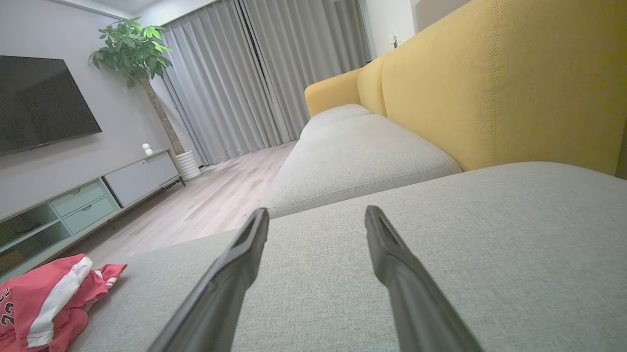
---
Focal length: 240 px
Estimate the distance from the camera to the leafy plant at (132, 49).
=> 260 cm
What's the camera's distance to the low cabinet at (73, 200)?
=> 175 cm
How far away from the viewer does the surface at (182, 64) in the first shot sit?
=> 341 cm
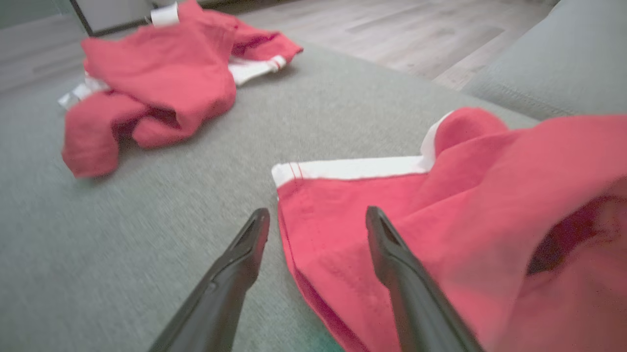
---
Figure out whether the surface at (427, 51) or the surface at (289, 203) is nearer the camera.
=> The surface at (289, 203)
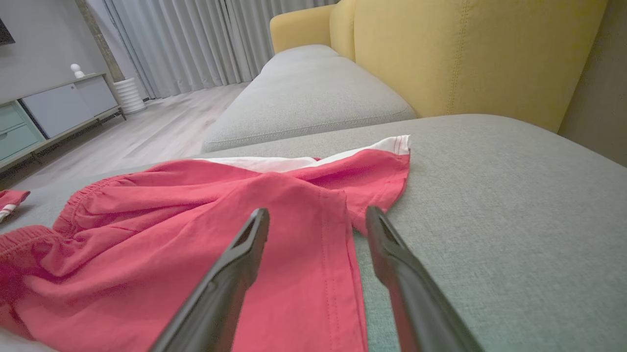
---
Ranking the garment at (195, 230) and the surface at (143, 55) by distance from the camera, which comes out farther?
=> The surface at (143, 55)
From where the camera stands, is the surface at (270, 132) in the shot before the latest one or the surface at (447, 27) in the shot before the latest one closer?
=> The surface at (270, 132) in the shot before the latest one
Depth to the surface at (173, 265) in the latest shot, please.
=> 16 cm
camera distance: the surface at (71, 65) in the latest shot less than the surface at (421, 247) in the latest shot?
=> No
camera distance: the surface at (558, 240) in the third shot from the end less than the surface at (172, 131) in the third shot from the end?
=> Yes
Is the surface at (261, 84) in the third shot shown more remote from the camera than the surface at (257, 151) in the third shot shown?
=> Yes
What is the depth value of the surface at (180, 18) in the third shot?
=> 293 cm
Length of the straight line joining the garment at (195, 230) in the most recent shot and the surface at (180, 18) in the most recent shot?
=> 389 cm
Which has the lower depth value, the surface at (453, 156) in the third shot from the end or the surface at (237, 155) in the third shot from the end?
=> The surface at (453, 156) in the third shot from the end
